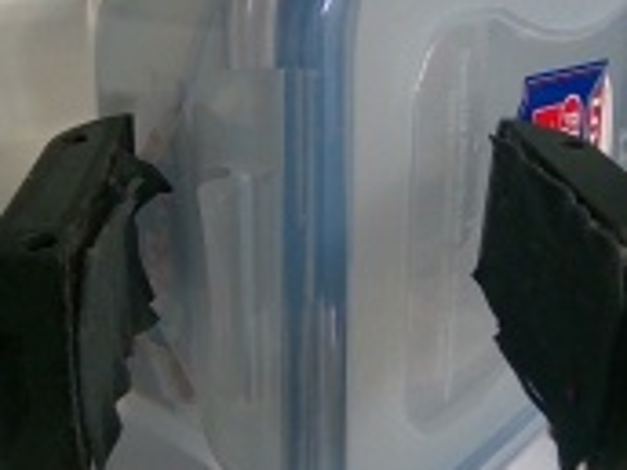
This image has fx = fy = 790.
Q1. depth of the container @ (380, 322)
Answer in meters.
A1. Approx. 0.097 m.

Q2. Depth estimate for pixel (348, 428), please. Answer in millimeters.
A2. Approx. 94 mm.

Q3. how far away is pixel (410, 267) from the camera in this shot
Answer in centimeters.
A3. Approx. 9.9 cm.

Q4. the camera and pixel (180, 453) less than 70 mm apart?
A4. No.

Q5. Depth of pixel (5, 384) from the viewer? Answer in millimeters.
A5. Approx. 74 mm.

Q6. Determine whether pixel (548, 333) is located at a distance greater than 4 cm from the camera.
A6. Yes.

